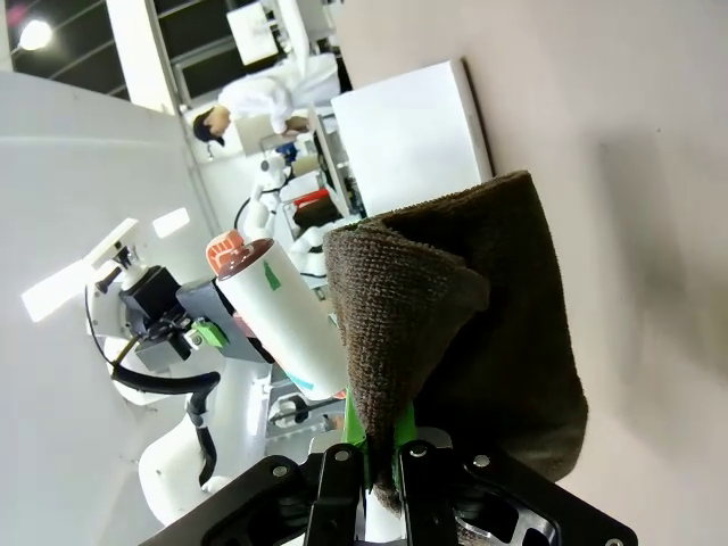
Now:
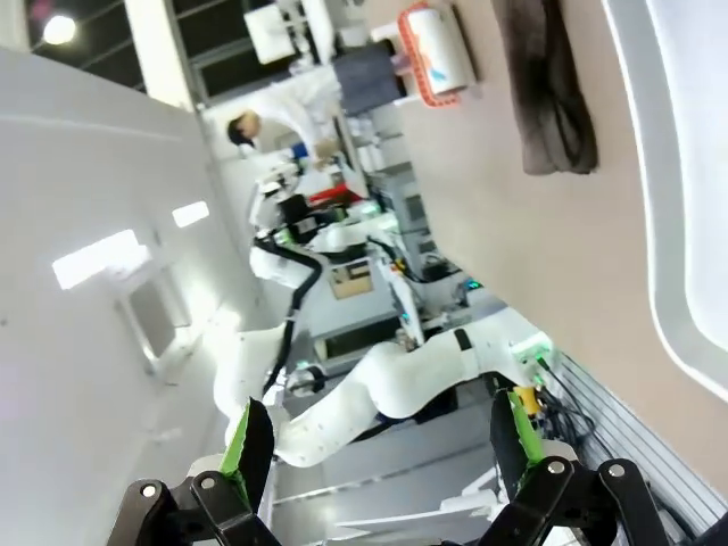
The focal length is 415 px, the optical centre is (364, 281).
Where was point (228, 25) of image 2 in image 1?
[210, 23]
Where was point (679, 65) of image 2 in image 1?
out of view
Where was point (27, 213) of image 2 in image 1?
out of view
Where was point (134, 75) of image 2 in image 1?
[115, 78]
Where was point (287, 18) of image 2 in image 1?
[271, 17]
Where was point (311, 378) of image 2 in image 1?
[293, 408]
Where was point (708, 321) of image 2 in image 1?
out of view
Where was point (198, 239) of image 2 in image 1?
[179, 248]
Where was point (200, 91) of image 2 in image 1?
[183, 92]
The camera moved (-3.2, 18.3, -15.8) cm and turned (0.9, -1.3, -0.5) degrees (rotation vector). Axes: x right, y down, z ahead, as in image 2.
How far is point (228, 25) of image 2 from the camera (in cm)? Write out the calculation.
Match in image 1: (210, 23)
Lens distortion: too large to triangulate
Depth ≈ 506.3 cm
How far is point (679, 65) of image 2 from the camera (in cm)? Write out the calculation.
Match in image 1: out of view, so can't triangulate
Depth ≈ 16.6 cm
